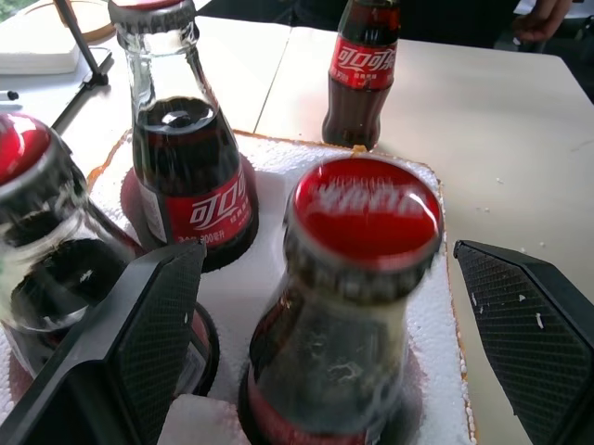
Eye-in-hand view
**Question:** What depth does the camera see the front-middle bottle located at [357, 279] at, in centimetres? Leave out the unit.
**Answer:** 6.8

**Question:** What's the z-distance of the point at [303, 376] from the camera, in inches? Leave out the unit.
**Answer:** 3.6

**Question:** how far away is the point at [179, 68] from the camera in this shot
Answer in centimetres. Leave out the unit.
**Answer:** 13.8

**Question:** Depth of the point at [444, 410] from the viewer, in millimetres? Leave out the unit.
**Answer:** 119

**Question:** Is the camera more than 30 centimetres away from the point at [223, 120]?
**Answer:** No.

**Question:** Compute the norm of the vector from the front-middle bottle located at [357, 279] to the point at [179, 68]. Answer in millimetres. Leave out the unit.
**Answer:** 114

